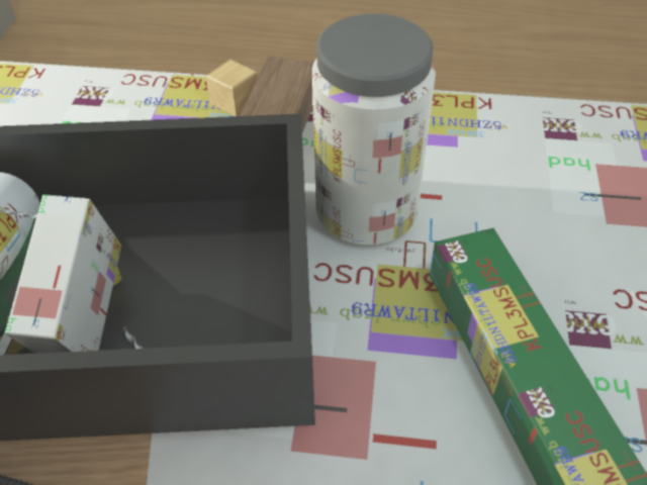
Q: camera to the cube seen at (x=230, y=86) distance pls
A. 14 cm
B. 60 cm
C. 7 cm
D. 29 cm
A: B
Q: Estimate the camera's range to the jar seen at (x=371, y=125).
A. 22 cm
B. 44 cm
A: B
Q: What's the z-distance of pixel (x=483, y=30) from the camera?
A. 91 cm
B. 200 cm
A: B
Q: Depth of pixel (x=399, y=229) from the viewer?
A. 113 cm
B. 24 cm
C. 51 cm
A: C
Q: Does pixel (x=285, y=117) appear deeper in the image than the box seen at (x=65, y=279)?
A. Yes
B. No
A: A
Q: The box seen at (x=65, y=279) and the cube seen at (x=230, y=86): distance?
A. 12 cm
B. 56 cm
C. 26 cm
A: C
